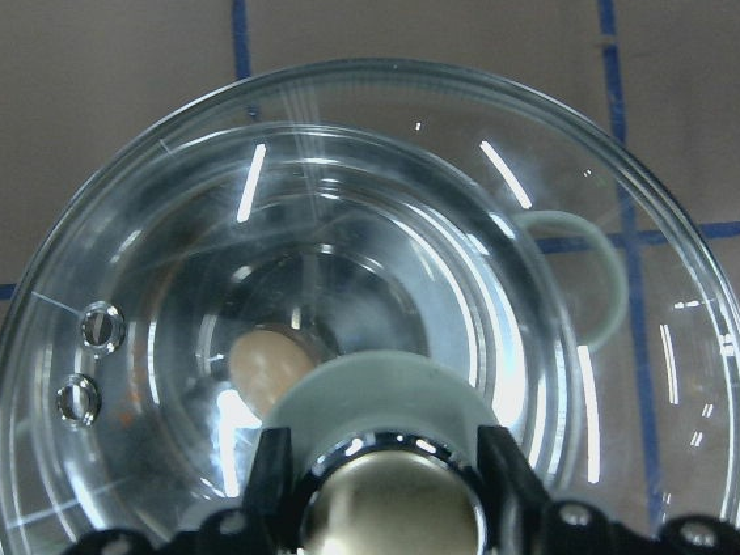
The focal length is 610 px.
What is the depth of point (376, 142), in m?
0.245
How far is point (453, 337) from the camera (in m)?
0.296
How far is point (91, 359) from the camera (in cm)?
22.4
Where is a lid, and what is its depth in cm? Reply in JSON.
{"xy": [318, 214], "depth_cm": 27.5}
